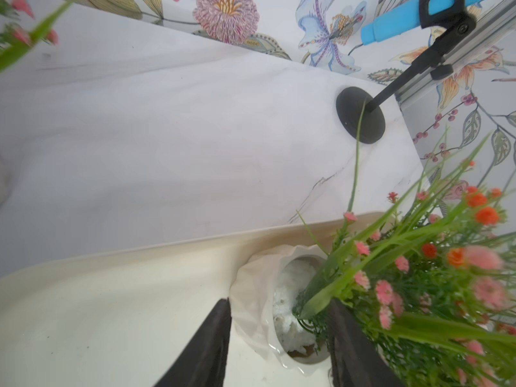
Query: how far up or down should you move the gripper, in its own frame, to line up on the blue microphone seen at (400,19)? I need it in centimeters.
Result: 14.6 centimeters up
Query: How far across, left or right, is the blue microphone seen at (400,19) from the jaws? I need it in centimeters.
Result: 16.0 centimeters right
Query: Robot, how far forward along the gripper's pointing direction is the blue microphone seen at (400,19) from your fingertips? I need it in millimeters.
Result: ~291 millimeters
